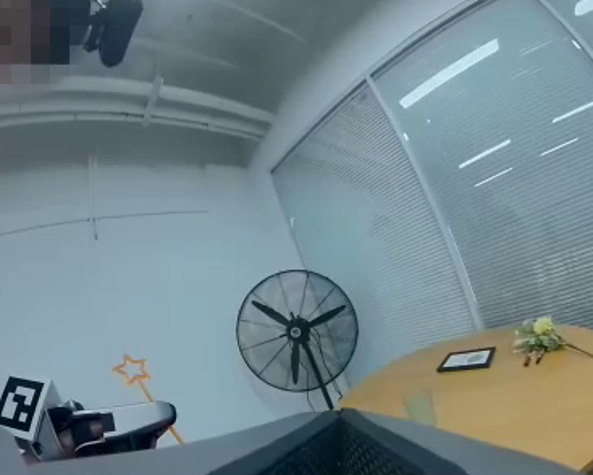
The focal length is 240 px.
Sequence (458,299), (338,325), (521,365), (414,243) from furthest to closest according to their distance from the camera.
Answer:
(338,325) → (414,243) → (458,299) → (521,365)

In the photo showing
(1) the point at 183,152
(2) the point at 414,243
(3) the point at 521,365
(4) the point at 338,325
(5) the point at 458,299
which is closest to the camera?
(3) the point at 521,365

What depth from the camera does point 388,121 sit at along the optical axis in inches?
52.46

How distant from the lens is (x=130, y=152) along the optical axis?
1805mm

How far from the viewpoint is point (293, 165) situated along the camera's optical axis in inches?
75.38

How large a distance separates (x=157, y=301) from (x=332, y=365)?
1172 mm

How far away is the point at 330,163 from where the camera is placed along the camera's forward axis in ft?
5.421

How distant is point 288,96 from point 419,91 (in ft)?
3.506

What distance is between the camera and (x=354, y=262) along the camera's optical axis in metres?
1.529

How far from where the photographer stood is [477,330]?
0.946 m

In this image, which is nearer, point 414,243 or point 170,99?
point 414,243

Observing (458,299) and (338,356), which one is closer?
(458,299)

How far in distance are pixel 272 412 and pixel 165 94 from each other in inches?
85.57

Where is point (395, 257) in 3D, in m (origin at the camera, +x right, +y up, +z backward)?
(0.558, -0.102, -1.322)

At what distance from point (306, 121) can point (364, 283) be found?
1231 mm

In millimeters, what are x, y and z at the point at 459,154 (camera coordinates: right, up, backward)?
(765, 443, -1041)

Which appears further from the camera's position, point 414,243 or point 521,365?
point 414,243

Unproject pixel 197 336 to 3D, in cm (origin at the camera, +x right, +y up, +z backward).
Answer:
(-64.2, -59.8, -144.3)

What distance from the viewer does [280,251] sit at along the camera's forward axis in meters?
2.015

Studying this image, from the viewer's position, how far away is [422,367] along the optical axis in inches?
31.73

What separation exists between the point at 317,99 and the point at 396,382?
181.5 cm

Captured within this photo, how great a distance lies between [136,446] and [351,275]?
1.476 meters

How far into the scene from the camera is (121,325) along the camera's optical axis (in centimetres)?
126.6
